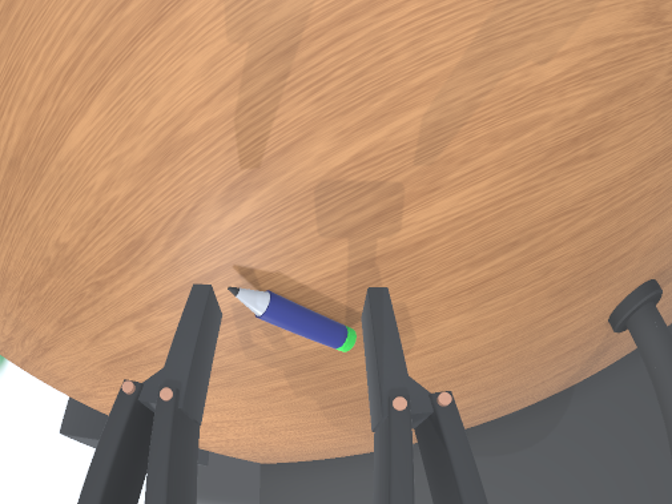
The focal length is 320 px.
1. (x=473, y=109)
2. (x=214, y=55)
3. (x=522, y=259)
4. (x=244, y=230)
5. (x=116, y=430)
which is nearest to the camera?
(x=116, y=430)

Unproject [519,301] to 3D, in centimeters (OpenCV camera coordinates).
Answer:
(15.6, 4.2, 23.5)

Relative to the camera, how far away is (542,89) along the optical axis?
0.113 meters

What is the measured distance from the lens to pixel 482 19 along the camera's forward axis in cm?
9.3

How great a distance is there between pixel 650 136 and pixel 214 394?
18.83 inches

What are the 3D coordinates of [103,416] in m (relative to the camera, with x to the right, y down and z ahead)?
(-0.860, 0.634, 0.841)

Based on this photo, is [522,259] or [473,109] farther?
[522,259]

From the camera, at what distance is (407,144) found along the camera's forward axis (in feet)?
0.437

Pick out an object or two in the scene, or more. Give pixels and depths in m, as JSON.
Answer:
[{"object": "marker", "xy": [297, 318], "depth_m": 0.195}]

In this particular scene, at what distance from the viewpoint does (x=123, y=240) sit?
0.158 metres

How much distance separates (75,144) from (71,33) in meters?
0.056

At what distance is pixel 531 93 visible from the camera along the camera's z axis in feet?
0.378

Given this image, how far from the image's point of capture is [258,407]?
14.47 inches

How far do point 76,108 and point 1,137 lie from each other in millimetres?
68

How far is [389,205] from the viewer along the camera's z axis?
15.7cm

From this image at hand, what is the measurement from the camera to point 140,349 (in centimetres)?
25.2

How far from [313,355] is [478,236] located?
169 millimetres

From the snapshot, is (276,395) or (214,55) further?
(276,395)
